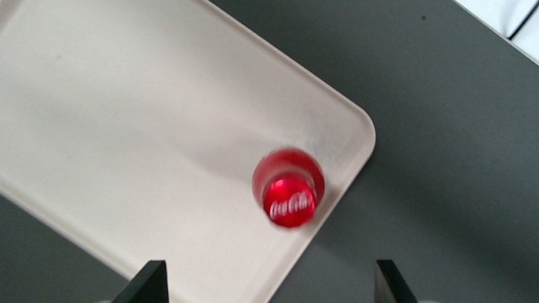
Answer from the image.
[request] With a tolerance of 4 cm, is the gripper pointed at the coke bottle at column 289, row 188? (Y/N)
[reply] Y
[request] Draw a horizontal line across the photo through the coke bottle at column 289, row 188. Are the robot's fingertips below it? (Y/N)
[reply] Y
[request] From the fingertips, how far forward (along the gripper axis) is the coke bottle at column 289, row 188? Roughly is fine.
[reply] 3 in
